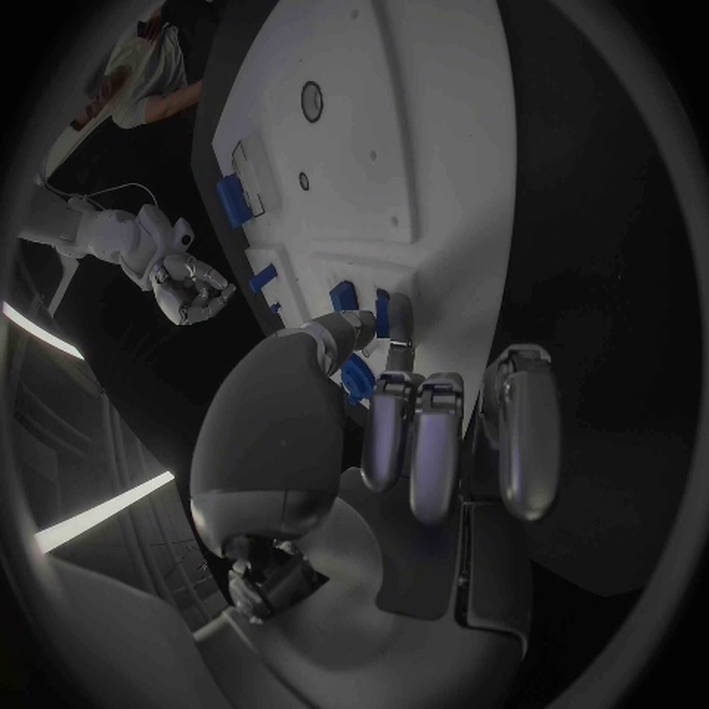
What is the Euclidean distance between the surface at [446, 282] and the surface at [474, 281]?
2 cm
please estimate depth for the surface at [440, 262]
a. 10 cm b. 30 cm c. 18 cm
a. 10 cm
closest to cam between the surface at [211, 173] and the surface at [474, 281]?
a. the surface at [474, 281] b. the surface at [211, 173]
a. the surface at [474, 281]
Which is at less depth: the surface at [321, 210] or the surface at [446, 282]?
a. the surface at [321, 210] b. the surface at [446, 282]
b. the surface at [446, 282]
